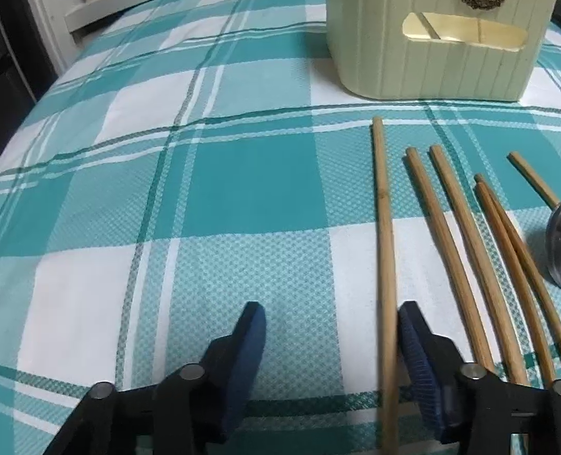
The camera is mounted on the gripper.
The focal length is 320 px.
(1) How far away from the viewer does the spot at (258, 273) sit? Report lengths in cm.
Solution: The camera is 13.8 cm from the spot at (258, 273).
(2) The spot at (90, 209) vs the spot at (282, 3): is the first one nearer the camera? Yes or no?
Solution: Yes.
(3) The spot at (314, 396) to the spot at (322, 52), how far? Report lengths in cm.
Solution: Around 26.2 cm.
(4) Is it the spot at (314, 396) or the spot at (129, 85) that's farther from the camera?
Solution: the spot at (129, 85)
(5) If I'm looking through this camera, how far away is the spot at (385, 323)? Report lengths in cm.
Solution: I'd estimate 11.6 cm.
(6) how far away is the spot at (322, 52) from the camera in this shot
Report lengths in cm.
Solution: It's 25.2 cm away.
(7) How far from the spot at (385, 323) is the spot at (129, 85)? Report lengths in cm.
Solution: It comes to 29.9 cm.
